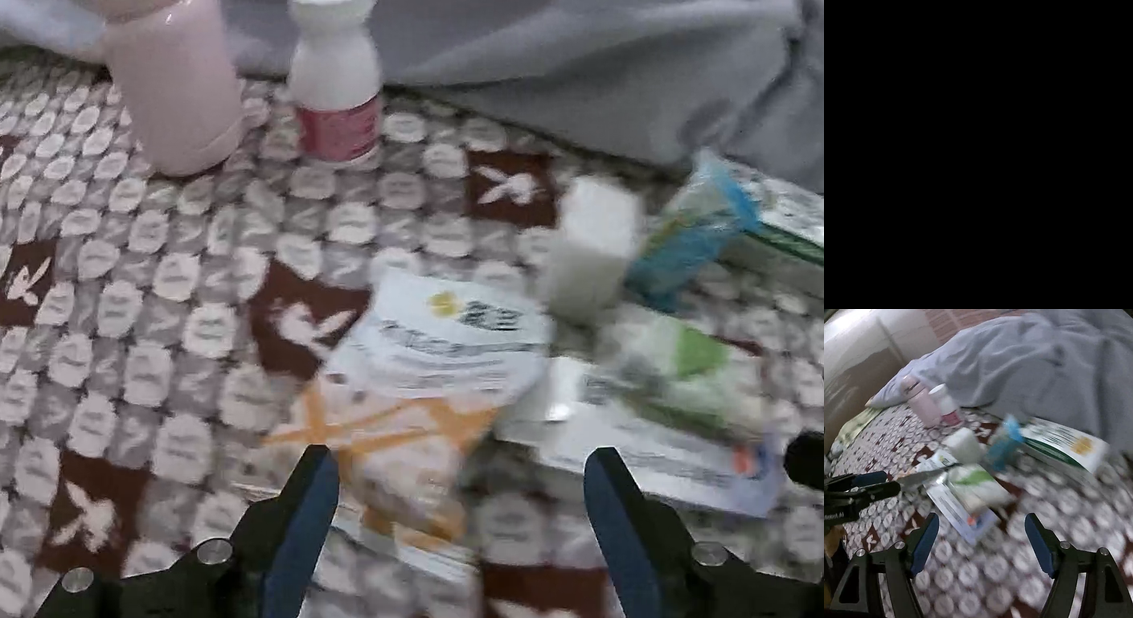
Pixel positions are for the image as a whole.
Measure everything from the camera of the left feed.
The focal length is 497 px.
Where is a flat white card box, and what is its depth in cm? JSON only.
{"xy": [669, 458], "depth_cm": 17.6}
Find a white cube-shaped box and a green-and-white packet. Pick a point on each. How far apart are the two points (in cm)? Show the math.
White cube-shaped box: pixel (592, 252), depth: about 17.6 cm
Green-and-white packet: pixel (677, 376), depth: about 17.8 cm
Offset across the image: about 5.8 cm
Depth offset = 17.8 - 17.6 = 0.2 cm
Total distance = sqrt(offset across the image^2 + depth offset^2) = sqrt(5.8^2 + 0.2^2) = 5.8 cm
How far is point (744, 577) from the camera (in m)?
0.067
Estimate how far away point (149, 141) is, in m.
0.224
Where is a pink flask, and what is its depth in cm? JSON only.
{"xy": [170, 47], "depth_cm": 17.8}
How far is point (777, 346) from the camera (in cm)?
22.8
